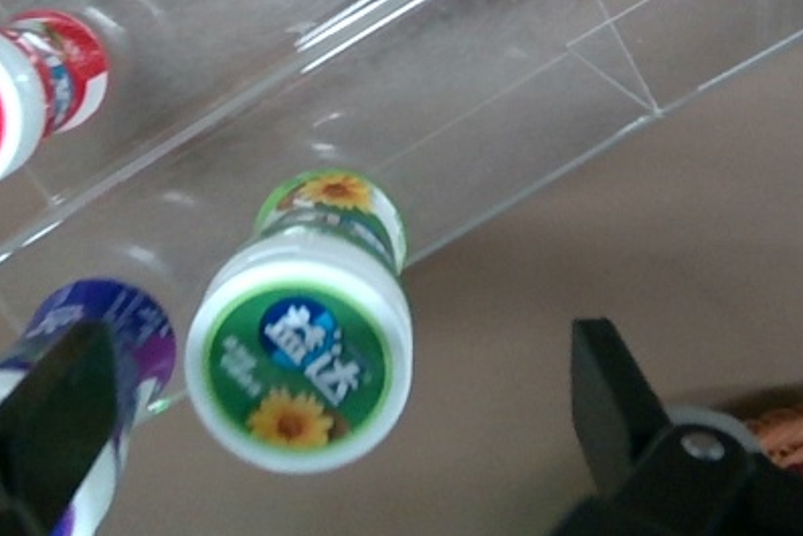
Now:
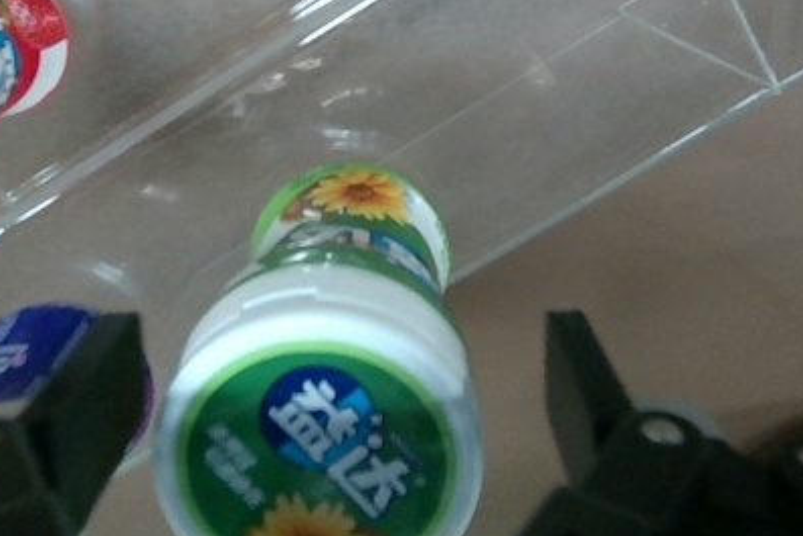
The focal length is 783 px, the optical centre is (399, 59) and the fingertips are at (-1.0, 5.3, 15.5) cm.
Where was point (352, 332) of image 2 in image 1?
[323, 275]
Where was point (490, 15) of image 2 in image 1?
[437, 56]
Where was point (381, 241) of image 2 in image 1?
[348, 222]
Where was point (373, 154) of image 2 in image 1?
[350, 164]
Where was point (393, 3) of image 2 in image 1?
[363, 47]
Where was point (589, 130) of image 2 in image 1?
[514, 145]
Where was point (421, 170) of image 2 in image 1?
[387, 177]
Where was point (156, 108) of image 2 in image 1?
[178, 127]
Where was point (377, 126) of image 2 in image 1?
[353, 142]
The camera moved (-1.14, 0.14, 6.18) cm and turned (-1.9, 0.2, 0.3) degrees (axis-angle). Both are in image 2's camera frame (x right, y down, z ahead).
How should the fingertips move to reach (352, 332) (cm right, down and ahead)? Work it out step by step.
Match in image 1: (323, 275)
Lens distortion: small
Without the rotation = (323, 275) rotated by (1.9, -0.2, -0.3) degrees = (322, 248)
Disparity in y = 248 - 332 = -84 px
Pixels from centre = 248 - 59 = 189 px
Depth = (focal length × move down - pixels from centre × move ahead) / disparity = (783 × 0.14 - 189 × 6.18) / (-84) = (109.62 - 1168.02) / (-84) = -1058.4 / (-84) = 12.6 cm
Right of the camera = (x - centre x) × depth / focal length = (352 - 399) × 12.6 / 783 = -0.8 cm
Down from the camera = (y - centre y) × depth / focal length = (332 - 59) × 12.6 / 783 = 4.4 cm
Offset = (right, down, depth) - fingertips = (-0.8, 4.4, 12.6) - (-1.0, 5.3, 15.5) = (0.2, -0.9, -2.9) cm
Between the fingers? maybe
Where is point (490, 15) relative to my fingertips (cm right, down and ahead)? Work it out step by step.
Match in image 1: (437, 56)
Lens distortion: small
Without the rotation = (437, 56) rotated by (1.9, -0.2, -0.3) degrees = (434, 30)
Disparity in x = 434 - 490 = -56 px
Pixels from centre = 434 - 399 = 35 px
Depth = (focal length × move right - pixels from centre × move ahead) / disparity = (783 × (-1.14) - 35 × 6.18) / (-56) = (-892.62 - 216.3) / (-56) = -1108.92 / (-56) = 19.8 cm
Right of the camera = (x - centre x) × depth / focal length = (490 - 399) × 19.8 / 783 = 2.3 cm
Down from the camera = (y - centre y) × depth / focal length = (15 - 59) × 19.8 / 783 = -1.1 cm
Offset = (right, down, depth) - fingertips = (2.3, -1.1, 19.8) - (-1.0, 5.3, 15.5) = (3.3, -6.4, 4.3) cm
Between the fingers? no
